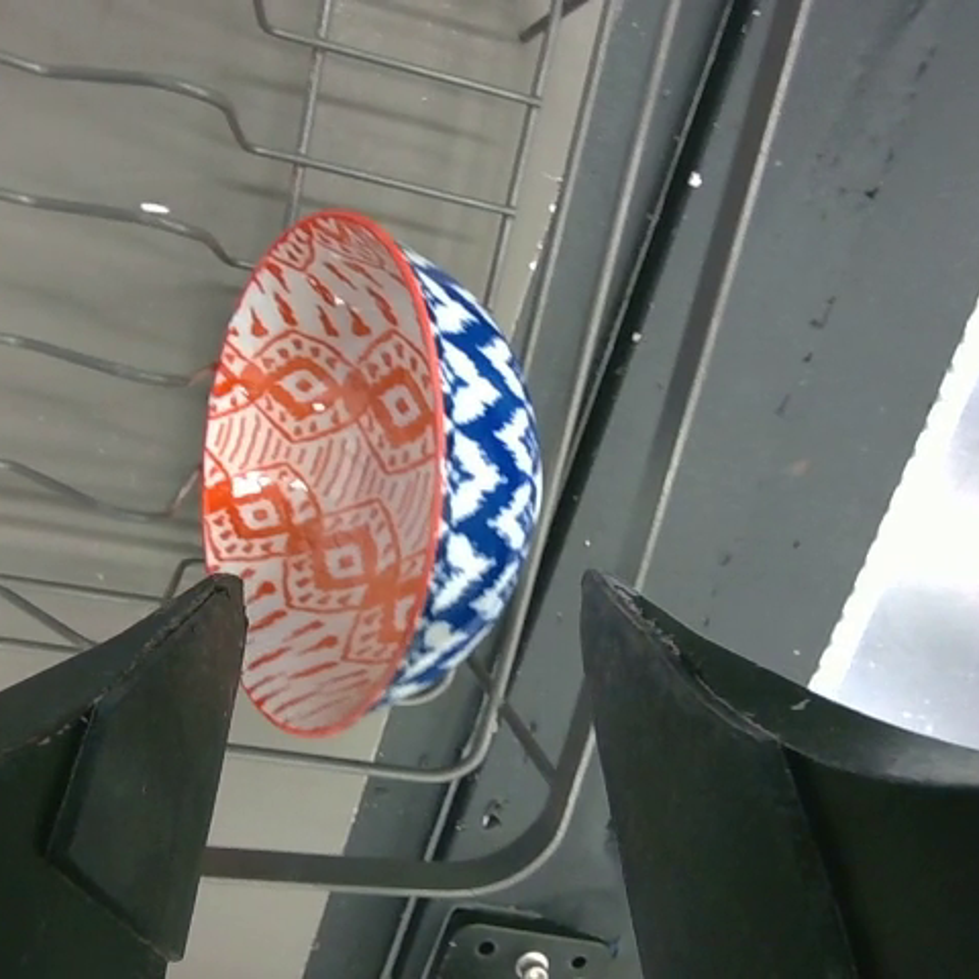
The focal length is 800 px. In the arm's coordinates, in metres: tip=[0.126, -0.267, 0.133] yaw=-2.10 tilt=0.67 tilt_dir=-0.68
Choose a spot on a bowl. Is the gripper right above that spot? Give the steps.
Bowl: pixel (353, 480)
Spot straight below the gripper: (409, 593)
Error right in the image ≈ -0.008 m
Error up in the image ≈ 0.012 m
Image right, in the arm's axes = (cos(yaw), sin(yaw)) = (cos(-2.10), sin(-2.10)) = (-0.505, -0.863)
Image up, in the arm's axes = (-sin(yaw), cos(yaw)) = (0.863, -0.505)
Move = error right × image right + error up × image up = -0.008 × (-0.505, -0.863) + 0.012 × (0.863, -0.505) = (0.014, 0.001) m
New position = tip + move = (0.126, -0.267) + (0.014, 0.001) = (0.140, -0.266) m
Length of the move = √(0.014² + 0.001²) = 0.014 m
Lined up (within 0.02 m)? 0.014 < 0.02, so yes
